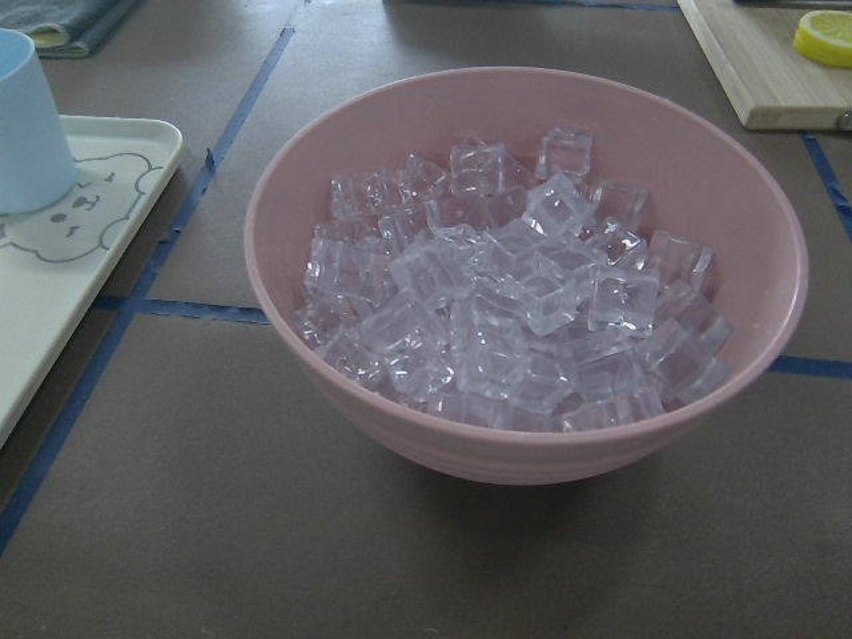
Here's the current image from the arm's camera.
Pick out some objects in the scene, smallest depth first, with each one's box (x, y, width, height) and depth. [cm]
clear ice cube: [317, 327, 68, 63]; 21.7 cm
clear ice cube: [636, 320, 92, 83]; 22.1 cm
clear ice cube: [655, 280, 77, 73]; 24.8 cm
clear ice cube: [517, 270, 59, 65]; 24.9 cm
clear ice cube: [587, 266, 72, 71]; 25.1 cm
clear ice cube: [389, 240, 84, 69]; 25.3 cm
clear ice cube: [647, 229, 67, 65]; 26.6 cm
pink bowl: [245, 68, 563, 417]; 26.6 cm
clear ice cube: [586, 218, 62, 51]; 27.6 cm
clear ice cube: [522, 172, 72, 64]; 28.5 cm
clear ice cube: [590, 180, 60, 52]; 29.3 cm
clear ice cube: [405, 153, 45, 49]; 30.1 cm
clear ice cube: [450, 142, 57, 54]; 30.2 cm
clear ice cube: [535, 128, 59, 54]; 30.5 cm
white tray: [0, 116, 184, 330]; 34.8 cm
light blue cup: [0, 29, 76, 184]; 36.0 cm
wooden cutting board: [679, 0, 173, 130]; 43.6 cm
yellow lemon slice: [793, 11, 59, 57]; 44.9 cm

